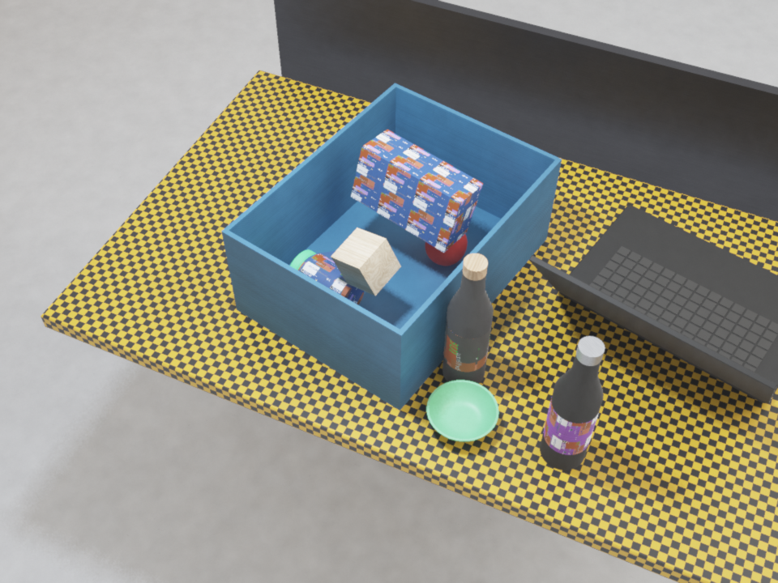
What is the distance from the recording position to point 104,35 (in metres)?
3.19

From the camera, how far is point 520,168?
141.6 centimetres

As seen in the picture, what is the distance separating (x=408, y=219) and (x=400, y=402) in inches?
10.66

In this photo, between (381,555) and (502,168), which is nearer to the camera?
(502,168)

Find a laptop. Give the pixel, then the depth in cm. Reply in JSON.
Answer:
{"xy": [681, 299], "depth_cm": 139.8}

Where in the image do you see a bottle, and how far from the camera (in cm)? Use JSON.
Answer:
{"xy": [574, 408], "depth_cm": 112.0}

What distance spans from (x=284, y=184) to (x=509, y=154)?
13.56 inches

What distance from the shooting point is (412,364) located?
1239 mm

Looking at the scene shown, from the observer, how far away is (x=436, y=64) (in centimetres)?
170.8

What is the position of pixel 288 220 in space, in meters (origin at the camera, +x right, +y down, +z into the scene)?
(-0.149, -0.105, 1.388)

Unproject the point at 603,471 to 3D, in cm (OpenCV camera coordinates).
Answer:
(28.0, 23.6, 122.6)

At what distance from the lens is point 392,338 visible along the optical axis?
1173 mm

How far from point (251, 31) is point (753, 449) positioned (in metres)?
2.44

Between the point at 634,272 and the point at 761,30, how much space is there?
217.8cm

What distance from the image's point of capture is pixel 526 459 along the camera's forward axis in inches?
48.71

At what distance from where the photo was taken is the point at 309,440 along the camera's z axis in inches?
85.38

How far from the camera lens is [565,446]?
46.55 inches

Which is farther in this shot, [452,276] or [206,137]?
[206,137]

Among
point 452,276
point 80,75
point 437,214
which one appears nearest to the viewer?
point 452,276
